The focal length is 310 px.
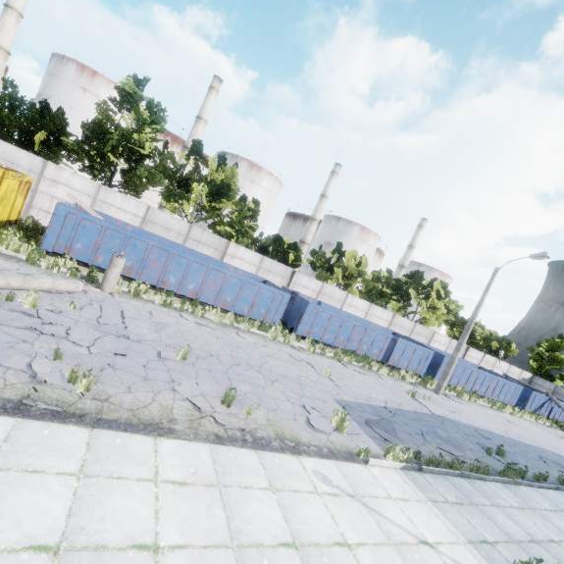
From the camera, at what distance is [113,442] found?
16.1 feet

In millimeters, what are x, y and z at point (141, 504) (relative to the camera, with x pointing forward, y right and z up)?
(4097, -1848, -2942)

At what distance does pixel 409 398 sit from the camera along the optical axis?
1594cm

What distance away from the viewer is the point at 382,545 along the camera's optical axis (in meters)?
5.17

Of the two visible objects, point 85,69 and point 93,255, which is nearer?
point 93,255

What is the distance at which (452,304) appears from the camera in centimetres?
3570

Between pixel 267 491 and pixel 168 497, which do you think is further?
pixel 267 491

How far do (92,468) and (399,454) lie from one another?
7.41 meters

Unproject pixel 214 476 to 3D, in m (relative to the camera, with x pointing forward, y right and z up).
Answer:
(5.13, -1.11, -3.21)

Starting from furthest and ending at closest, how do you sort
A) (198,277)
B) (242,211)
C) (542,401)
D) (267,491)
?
(542,401) > (242,211) > (198,277) > (267,491)

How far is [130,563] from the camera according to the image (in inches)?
133

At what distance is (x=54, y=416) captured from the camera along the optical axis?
4.95 meters

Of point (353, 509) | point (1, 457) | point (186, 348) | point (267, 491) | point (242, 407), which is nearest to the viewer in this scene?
point (1, 457)

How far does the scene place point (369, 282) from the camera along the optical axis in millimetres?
30225

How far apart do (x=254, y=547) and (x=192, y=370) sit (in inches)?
199

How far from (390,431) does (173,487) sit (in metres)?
7.95

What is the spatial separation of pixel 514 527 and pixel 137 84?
28329 millimetres

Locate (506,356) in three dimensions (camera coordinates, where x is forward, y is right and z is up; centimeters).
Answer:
(4362, 3149, -1050)

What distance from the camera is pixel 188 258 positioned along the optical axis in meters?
15.5

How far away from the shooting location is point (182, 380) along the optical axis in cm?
785

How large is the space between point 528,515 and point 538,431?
19.3 metres

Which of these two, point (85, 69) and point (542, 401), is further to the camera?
point (85, 69)

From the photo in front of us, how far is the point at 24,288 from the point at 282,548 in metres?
9.28
